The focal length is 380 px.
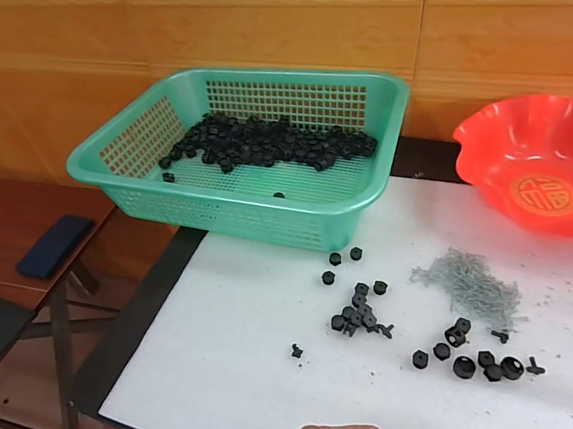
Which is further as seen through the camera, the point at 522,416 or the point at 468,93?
the point at 468,93

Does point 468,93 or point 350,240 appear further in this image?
point 468,93

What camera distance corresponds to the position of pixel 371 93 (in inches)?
21.56

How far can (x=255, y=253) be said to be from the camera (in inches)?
18.20

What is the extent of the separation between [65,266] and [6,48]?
0.517 metres

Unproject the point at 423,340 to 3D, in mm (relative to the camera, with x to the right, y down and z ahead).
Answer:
(129, 118, 357)

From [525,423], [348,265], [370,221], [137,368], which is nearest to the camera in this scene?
[525,423]

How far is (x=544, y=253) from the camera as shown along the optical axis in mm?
414

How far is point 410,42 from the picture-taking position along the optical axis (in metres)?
0.506

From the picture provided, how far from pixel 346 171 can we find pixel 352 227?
13.2cm

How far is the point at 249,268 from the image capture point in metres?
0.447

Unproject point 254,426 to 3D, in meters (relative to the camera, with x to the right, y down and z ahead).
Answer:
(-0.027, 0.182, 0.325)

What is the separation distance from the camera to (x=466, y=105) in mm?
543

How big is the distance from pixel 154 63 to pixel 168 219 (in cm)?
32.7

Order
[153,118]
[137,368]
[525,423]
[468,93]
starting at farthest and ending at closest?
[153,118] > [468,93] > [137,368] > [525,423]

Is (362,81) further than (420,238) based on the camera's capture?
Yes

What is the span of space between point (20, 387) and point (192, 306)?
3.732ft

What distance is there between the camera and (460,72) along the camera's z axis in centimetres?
50.9

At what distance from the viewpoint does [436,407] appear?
1.043 ft

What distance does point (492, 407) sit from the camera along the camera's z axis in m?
0.312

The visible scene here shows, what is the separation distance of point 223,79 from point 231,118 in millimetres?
62

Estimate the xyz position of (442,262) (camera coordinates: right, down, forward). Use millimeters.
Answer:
(171, 52, 416)

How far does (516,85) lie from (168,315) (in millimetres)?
528
